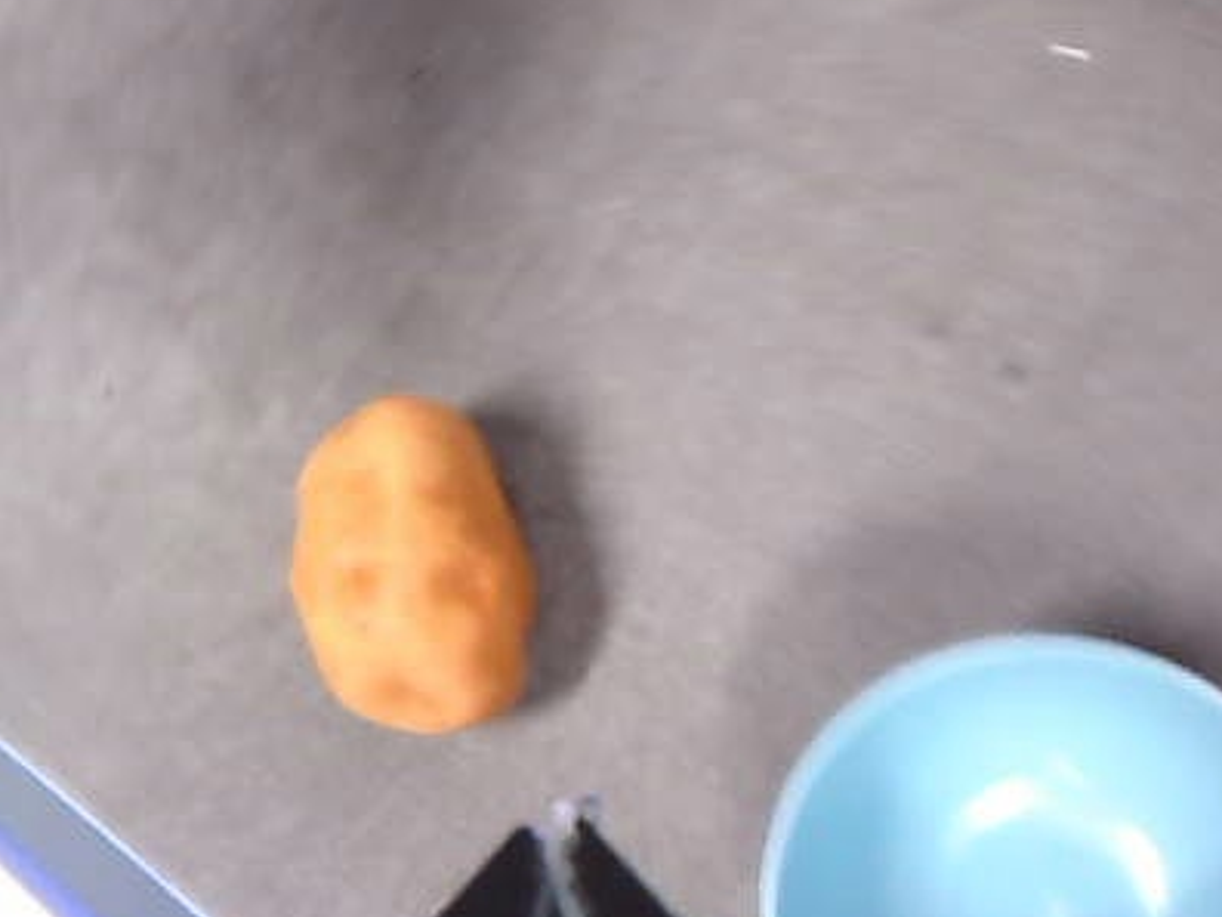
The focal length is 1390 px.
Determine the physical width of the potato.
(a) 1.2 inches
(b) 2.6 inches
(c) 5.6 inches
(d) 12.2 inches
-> (b)
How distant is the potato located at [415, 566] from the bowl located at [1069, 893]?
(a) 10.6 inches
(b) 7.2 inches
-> (b)
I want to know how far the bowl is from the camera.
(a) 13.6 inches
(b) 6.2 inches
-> (a)
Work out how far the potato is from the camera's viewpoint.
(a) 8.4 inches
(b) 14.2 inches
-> (b)
